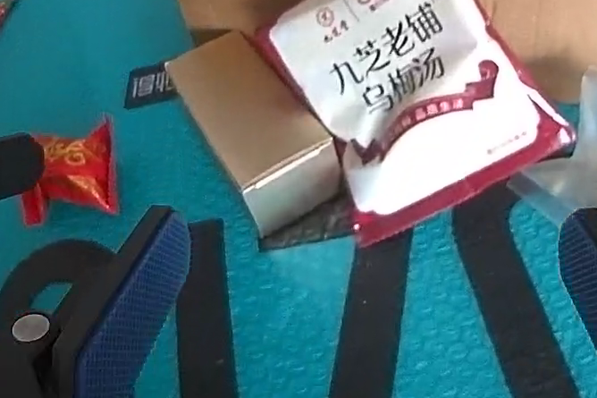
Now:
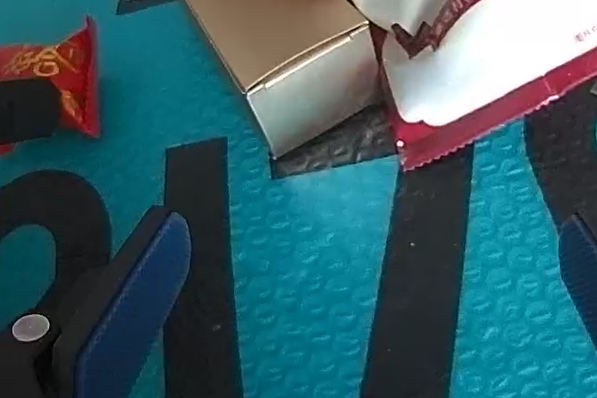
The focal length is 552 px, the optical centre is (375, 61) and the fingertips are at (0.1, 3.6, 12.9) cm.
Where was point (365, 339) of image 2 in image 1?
[330, 369]
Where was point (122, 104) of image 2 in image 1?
[136, 187]
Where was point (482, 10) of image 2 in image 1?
[416, 132]
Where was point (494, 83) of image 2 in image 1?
[426, 185]
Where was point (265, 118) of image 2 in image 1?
[253, 205]
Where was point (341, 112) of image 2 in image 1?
[313, 201]
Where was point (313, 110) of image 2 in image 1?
[291, 200]
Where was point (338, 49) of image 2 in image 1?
[310, 159]
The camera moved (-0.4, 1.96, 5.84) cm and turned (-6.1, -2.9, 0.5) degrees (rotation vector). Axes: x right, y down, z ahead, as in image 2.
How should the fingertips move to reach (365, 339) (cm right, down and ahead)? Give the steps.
Match in image 1: (330, 369)
Lens distortion: too large to triangulate
Estimated depth ≈ 13.9 cm
Right of the camera ≈ -0.3 cm
Down from the camera ≈ 7.7 cm
From the fingertips = (right, down, depth) - fingertips = (-0.3, 7.7, 13.9) - (0.1, 3.6, 12.9) = (-0.4, 4.1, 1.0) cm
Between the fingers? no
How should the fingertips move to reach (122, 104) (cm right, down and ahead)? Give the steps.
Match in image 1: (136, 187)
Lens distortion: too large to triangulate
Estimated depth ≈ 21.3 cm
Right of the camera ≈ -10.6 cm
Down from the camera ≈ 1.8 cm
From the fingertips = (right, down, depth) - fingertips = (-10.6, 1.8, 21.3) - (0.1, 3.6, 12.9) = (-10.7, -1.8, 8.4) cm
Between the fingers? no
